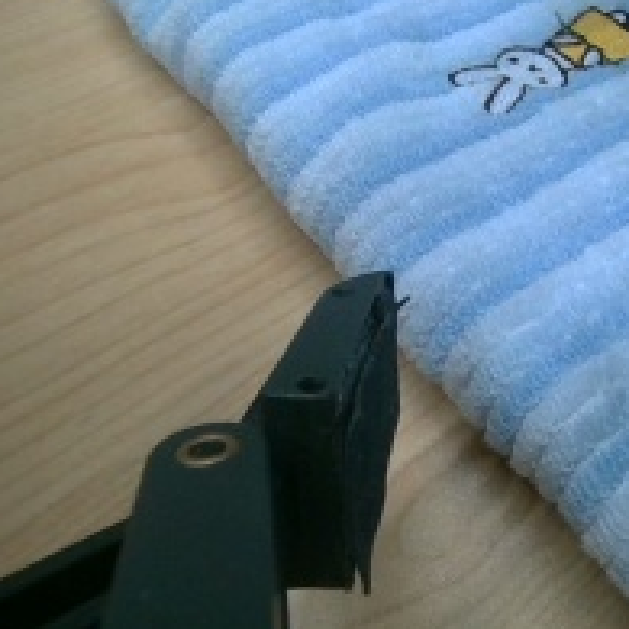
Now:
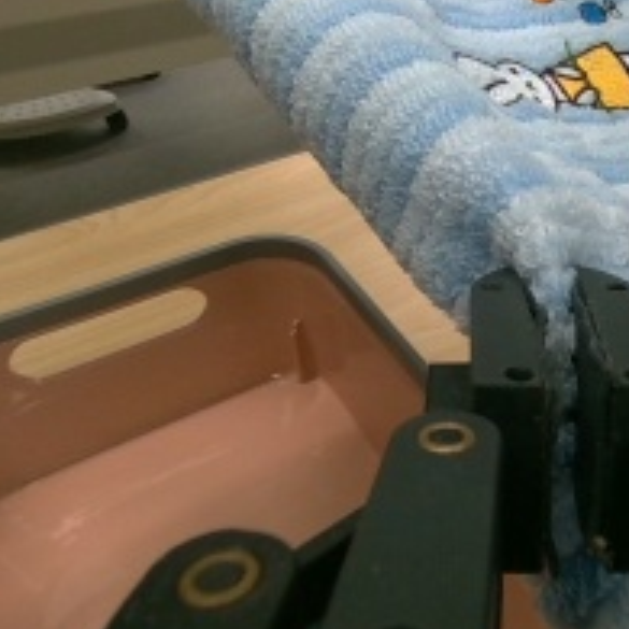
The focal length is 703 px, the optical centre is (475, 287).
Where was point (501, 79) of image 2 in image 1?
moved
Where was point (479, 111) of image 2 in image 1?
moved
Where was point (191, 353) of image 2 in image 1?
out of view
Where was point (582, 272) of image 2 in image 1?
moved
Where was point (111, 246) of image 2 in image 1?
out of view
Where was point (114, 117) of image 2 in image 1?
out of view
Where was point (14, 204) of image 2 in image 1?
out of view
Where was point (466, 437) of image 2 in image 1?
on the gripper
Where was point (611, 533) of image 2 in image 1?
on the gripper
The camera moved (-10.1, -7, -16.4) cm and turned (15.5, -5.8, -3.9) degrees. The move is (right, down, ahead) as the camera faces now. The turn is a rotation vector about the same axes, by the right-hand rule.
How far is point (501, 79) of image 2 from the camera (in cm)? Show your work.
In image 1: it moved, so can't triangulate
Estimated depth ≈ 17.2 cm
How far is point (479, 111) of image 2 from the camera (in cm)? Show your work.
In image 1: it moved, so can't triangulate
Estimated depth ≈ 13.1 cm
